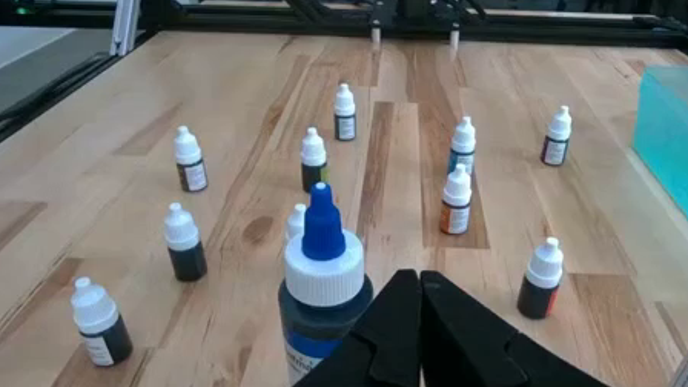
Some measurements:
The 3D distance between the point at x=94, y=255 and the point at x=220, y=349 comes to 0.120 m.
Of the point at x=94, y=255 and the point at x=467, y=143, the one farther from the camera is the point at x=467, y=143.
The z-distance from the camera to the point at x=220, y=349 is 0.258 m.
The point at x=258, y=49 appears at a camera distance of 0.662 m.
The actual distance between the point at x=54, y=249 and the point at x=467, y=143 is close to 0.290 m.
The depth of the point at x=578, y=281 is 0.291 m.
